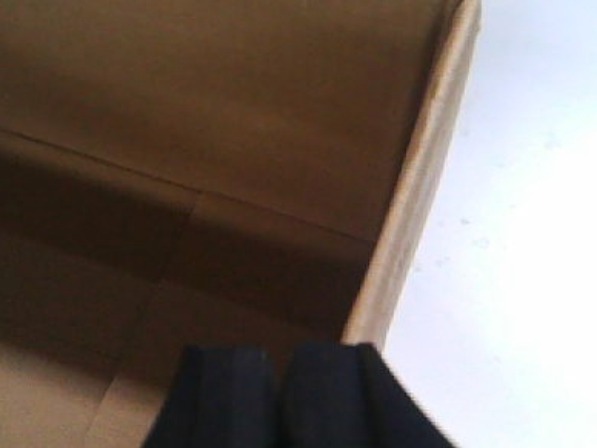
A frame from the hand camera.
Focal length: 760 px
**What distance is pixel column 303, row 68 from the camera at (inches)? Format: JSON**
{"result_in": 12.4}

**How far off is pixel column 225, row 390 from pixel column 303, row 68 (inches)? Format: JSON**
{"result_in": 9.2}

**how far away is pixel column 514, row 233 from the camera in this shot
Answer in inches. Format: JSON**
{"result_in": 20.6}

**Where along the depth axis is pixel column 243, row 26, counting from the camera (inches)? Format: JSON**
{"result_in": 12.1}

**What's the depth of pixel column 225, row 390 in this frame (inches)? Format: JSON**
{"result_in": 3.8}

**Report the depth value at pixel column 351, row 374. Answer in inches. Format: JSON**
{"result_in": 4.0}

